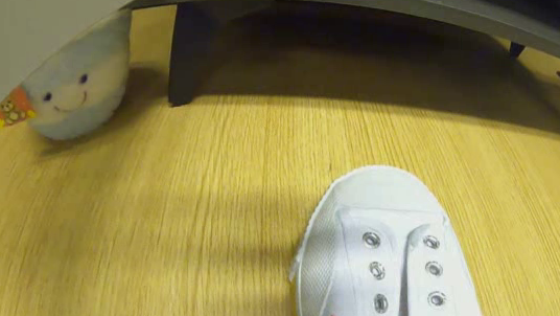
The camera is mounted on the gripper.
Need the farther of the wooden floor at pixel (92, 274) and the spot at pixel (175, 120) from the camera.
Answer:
My answer is the spot at pixel (175, 120).
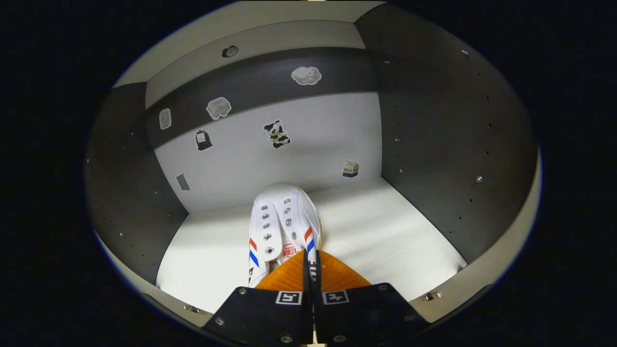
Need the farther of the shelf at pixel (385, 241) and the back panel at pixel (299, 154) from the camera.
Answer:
My answer is the back panel.
